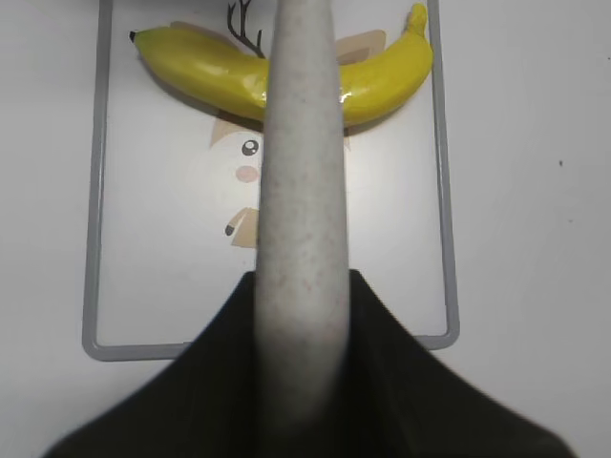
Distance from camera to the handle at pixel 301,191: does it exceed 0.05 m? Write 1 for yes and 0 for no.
1
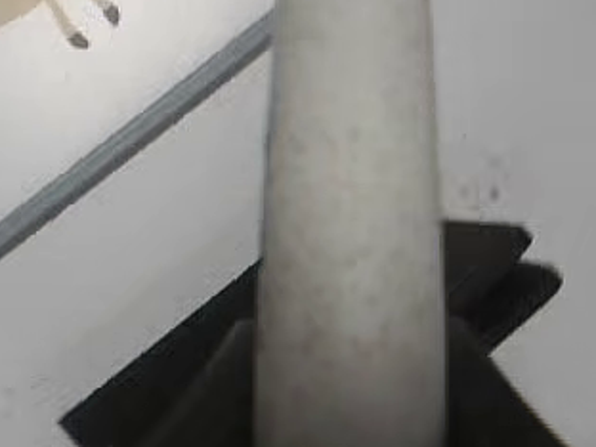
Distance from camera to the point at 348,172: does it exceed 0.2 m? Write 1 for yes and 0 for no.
0
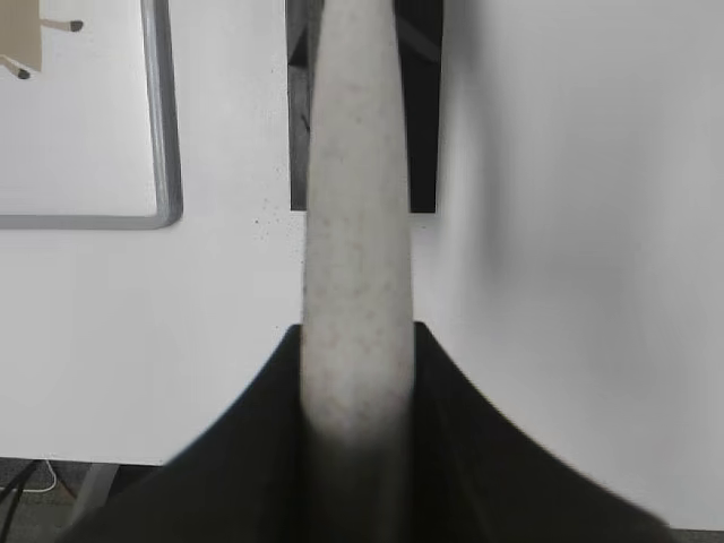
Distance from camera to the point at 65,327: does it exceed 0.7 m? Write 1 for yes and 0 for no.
0
